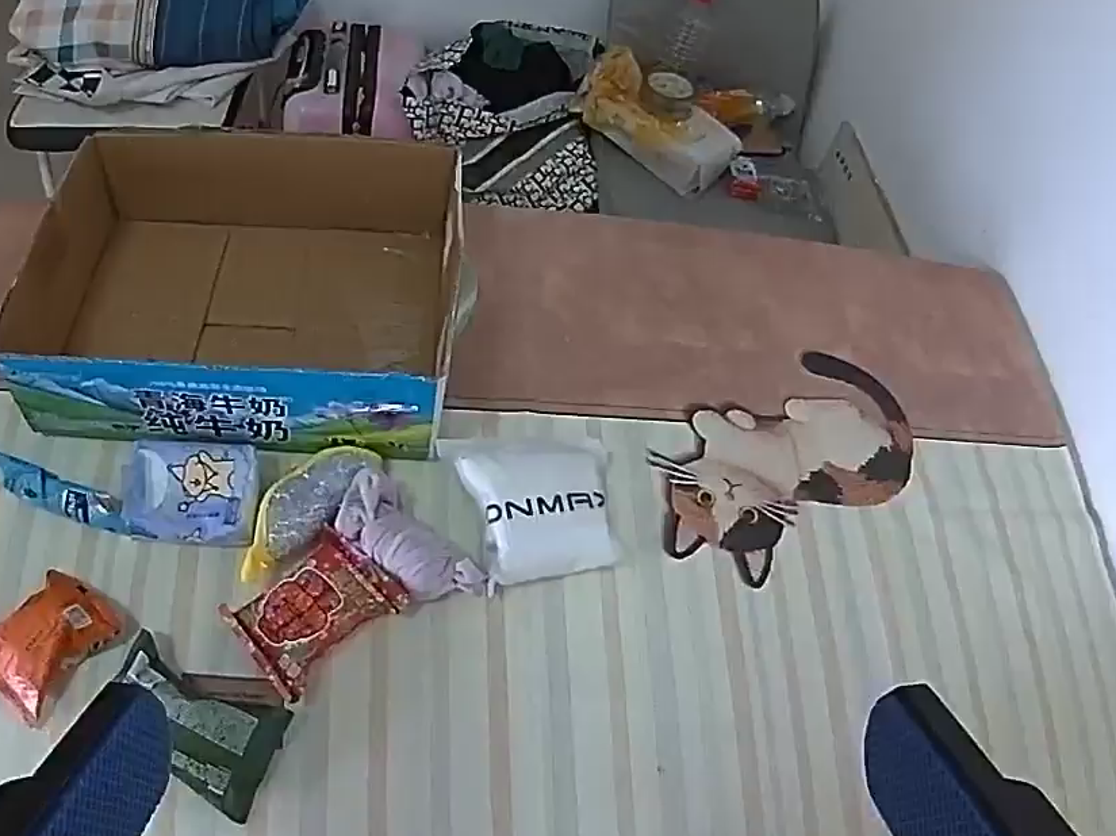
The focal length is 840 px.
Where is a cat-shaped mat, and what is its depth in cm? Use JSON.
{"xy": [796, 467], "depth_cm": 72.0}
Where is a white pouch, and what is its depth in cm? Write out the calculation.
Position in the image: (545, 510)
Edges: (520, 441), (543, 579)
Apparent size = sqrt((543 - 520)^2 + (579 - 441)^2) = 140 px
Actual size: about 11.1 cm
Depth = focal length * actual size / apparent size = 840 * 11.1 / 140 = 66.6 cm
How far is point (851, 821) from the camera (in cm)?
56.3
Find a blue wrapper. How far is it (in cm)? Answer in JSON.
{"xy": [38, 483], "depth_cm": 57.8}
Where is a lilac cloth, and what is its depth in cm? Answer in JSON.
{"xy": [406, 551], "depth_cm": 60.7}
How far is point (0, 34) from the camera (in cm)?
205.7
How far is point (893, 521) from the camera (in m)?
0.71
